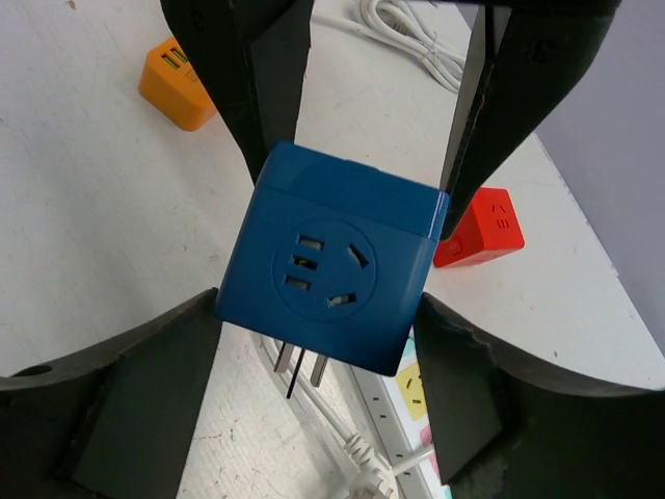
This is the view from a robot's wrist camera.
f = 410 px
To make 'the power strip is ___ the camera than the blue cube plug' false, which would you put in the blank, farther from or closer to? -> closer to
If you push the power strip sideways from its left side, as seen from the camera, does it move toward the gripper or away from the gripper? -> away from the gripper
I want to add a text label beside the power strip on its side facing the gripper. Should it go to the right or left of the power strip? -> left
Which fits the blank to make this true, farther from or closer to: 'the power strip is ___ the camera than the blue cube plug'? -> farther from
